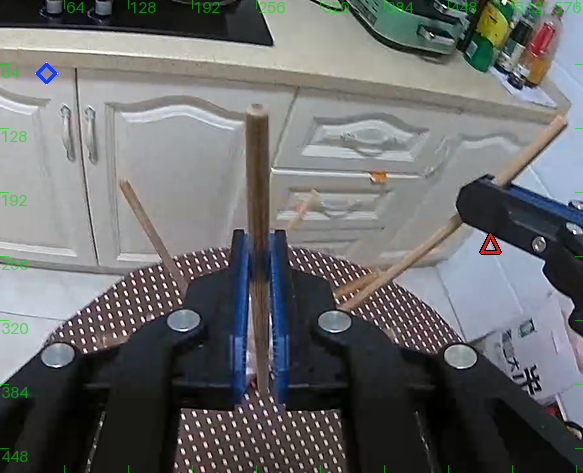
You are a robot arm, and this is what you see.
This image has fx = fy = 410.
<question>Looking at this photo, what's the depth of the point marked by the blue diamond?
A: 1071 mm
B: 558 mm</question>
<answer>B</answer>
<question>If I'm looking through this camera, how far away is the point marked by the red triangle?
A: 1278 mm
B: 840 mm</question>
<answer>A</answer>
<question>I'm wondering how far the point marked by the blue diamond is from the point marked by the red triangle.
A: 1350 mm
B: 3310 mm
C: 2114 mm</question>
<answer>A</answer>
